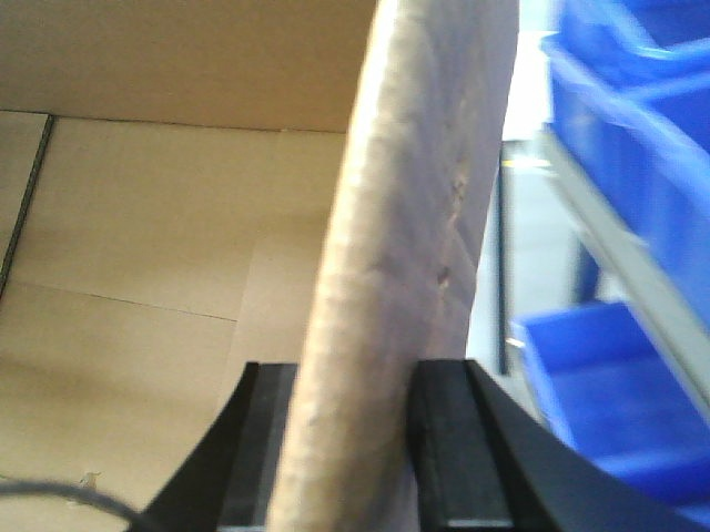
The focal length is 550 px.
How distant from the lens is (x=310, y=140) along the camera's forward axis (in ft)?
1.149

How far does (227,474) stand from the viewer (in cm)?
8.0

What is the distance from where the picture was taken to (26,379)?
0.370 meters

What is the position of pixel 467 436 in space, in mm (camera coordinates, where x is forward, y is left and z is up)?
(87, -18, -29)

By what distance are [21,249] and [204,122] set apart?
0.152 meters

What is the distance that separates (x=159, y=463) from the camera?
13.07 inches

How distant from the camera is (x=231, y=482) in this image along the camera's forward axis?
77mm

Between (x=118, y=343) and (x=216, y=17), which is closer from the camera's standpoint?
(x=216, y=17)

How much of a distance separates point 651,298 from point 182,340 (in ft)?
1.797

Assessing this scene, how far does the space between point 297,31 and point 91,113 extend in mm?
209

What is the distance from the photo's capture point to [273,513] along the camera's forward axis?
0.231 ft

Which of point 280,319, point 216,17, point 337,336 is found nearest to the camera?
point 337,336

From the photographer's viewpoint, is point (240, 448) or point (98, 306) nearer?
point (240, 448)

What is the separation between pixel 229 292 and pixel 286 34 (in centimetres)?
16.4

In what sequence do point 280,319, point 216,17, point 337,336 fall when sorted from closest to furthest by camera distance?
point 337,336
point 216,17
point 280,319

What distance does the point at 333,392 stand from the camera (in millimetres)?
73

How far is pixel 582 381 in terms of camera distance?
3.412ft

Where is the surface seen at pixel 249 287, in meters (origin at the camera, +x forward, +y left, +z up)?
(0.338, 0.064, -0.024)

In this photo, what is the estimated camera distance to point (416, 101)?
85 mm

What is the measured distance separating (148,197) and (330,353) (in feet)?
1.080

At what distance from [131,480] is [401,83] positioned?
330mm

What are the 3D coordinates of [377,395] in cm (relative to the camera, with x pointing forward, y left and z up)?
(8.1, -0.3, -2.2)
